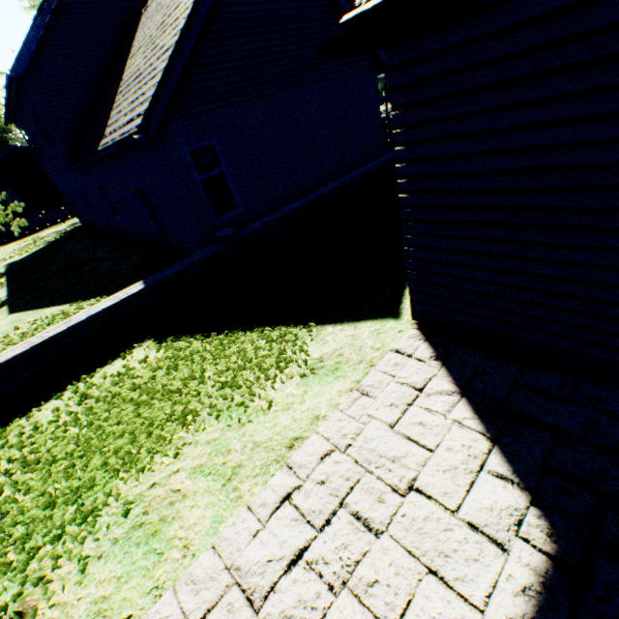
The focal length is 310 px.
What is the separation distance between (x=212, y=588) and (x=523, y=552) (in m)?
2.37

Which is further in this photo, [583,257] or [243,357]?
[243,357]

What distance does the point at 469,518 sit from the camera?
2.42 meters

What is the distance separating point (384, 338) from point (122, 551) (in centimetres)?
368

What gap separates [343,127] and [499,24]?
1068 cm

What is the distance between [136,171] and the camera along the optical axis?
30.0ft

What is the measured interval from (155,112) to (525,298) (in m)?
8.33

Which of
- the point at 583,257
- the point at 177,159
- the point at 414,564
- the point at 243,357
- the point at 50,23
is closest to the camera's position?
the point at 414,564

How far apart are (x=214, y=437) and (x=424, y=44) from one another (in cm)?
450

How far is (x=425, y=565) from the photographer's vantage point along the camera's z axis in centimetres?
226

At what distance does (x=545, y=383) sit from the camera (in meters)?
3.20

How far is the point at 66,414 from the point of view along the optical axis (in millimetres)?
4734

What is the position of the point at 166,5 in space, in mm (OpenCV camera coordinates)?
(-4404, -9390, 9555)

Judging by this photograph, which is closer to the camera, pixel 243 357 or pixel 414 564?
pixel 414 564

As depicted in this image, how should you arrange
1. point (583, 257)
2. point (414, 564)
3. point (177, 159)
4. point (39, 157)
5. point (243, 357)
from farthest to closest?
1. point (39, 157)
2. point (177, 159)
3. point (243, 357)
4. point (583, 257)
5. point (414, 564)

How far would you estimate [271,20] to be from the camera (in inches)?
352

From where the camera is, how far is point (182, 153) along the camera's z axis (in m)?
8.16

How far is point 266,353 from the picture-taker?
15.3 feet

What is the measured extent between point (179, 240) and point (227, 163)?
2.81 metres

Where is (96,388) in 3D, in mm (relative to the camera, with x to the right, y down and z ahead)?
(-3486, 1288, 5059)

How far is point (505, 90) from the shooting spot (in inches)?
96.9

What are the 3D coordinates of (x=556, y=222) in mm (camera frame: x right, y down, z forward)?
(2155, -755, 2699)
